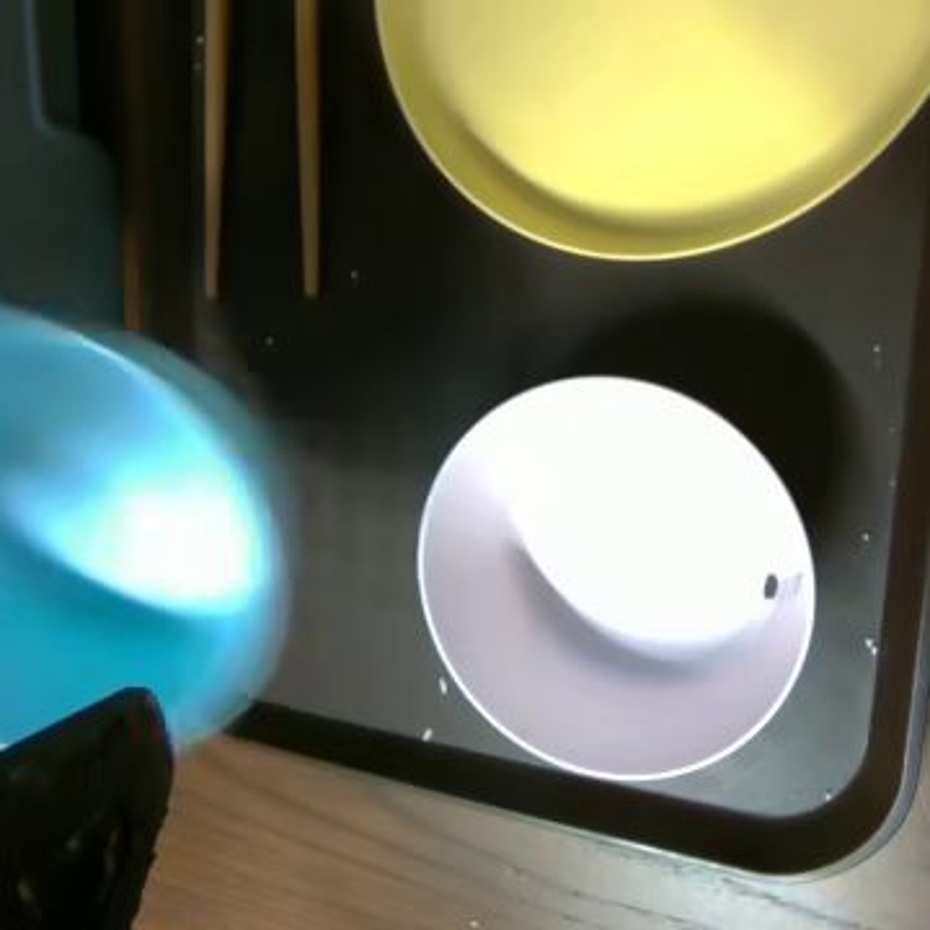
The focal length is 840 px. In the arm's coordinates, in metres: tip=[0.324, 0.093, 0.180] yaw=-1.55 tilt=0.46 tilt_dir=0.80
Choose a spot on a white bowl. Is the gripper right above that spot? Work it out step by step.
White bowl: at (616, 564)
Going straight down, the gripper lands at: (764, 511)
Error right in the picture ~ -0.049 m
Error up in the picture ~ -0.022 m
Picture right, in the arm's axes = (cos(yaw), sin(yaw)) = (cos(-1.55), sin(-1.55)) = (0.021, -1.000)
Picture up, in the arm's axes = (-sin(yaw), cos(yaw)) = (1.000, 0.021)
Move = error right * picture right + error up * picture up = -0.049 * (0.021, -1.000) + (-0.022) * (1.000, 0.021) = (-0.023, 0.049) m
Target = tip + move = (0.324, 0.093) + (-0.023, 0.049) = (0.301, 0.142) m
Distance to move = sqrt((-0.023)**2 + 0.049**2) = 0.054 m
Lined up (within 0.02 m)? 0.054 >= 0.02, so no
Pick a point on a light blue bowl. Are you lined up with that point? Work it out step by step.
Light blue bowl: at (47, 505)
Going straight down, the gripper lands at: (764, 511)
Error right in the picture ~ -0.196 m
Error up in the picture ~ 0.005 m
Picture right, in the arm's axes = (cos(yaw), sin(yaw)) = (cos(-1.55), sin(-1.55)) = (0.021, -1.000)
Picture up, in the arm's axes = (-sin(yaw), cos(yaw)) = (1.000, 0.021)
Move = error right * picture right + error up * picture up = -0.196 * (0.021, -1.000) + 0.005 * (1.000, 0.021) = (0.001, 0.196) m
Target = tip + move = (0.324, 0.093) + (0.001, 0.196) = (0.325, 0.289) m
Distance to move = sqrt(0.001**2 + 0.196**2) = 0.196 m
Lined up (within 0.02 m)? 0.196 >= 0.02, so no
